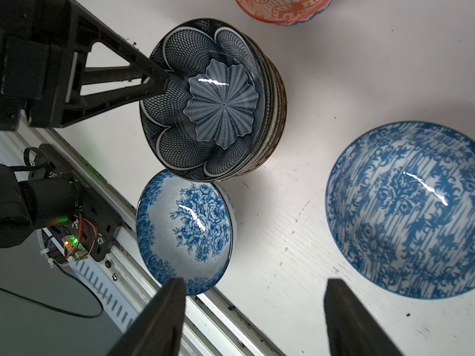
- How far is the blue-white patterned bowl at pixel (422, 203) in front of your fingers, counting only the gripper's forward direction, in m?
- 0.119 m
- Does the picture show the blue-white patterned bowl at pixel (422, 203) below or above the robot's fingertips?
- above
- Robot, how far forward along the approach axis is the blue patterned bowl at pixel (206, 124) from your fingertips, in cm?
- 16.0 cm
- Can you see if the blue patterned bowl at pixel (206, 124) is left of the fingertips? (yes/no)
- yes
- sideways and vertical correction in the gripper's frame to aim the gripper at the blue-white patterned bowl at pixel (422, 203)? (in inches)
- 5.8 in right / 2.2 in down
